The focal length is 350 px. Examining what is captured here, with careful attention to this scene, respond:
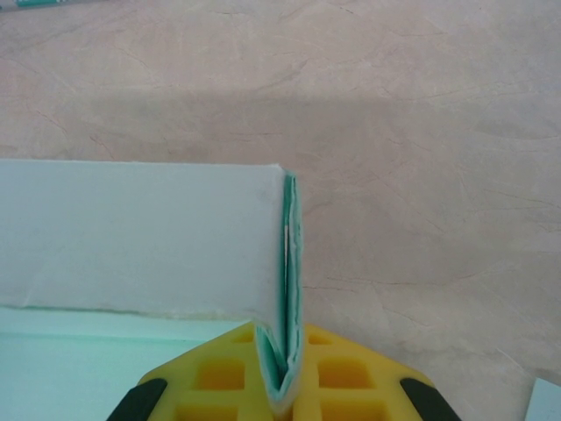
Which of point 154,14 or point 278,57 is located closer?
point 278,57

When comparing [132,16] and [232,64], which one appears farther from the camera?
[132,16]

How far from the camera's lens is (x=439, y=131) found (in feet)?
0.824

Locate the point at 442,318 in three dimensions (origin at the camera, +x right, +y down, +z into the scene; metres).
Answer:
(0.099, 0.064, 0.204)

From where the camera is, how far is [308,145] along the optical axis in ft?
0.911

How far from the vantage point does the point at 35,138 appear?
378mm

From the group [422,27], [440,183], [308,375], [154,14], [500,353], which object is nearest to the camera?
[308,375]

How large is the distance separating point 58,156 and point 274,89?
0.236 meters

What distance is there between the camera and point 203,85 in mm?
337

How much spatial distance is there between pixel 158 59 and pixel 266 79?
0.138 meters

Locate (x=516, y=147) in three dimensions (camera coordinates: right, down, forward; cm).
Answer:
(16.3, -4.3, 23.1)

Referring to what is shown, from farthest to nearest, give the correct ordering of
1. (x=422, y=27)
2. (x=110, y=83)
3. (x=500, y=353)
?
(x=110, y=83)
(x=422, y=27)
(x=500, y=353)

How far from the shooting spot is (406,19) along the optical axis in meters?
0.300

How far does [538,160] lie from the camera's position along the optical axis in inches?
8.84

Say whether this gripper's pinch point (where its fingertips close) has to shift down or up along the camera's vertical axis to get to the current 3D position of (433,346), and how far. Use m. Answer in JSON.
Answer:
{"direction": "down", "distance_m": 0.044}

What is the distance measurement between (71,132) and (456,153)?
14.54 inches

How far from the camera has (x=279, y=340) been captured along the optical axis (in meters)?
0.077

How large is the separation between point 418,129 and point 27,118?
422mm

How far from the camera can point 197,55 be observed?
357 mm

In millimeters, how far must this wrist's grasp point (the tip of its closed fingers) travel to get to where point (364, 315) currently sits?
139

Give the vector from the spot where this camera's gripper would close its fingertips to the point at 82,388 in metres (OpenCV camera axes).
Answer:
(-0.082, 0.039, 0.049)

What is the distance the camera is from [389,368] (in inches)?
2.59

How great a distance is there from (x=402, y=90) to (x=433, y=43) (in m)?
0.053

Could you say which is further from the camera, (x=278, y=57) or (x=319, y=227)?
(x=278, y=57)

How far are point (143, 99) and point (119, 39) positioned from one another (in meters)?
0.116

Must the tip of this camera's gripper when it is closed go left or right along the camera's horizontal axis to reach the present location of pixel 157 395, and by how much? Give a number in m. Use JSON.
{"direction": "left", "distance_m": 0.022}

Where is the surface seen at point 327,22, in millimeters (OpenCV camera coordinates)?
(48, -180, 325)
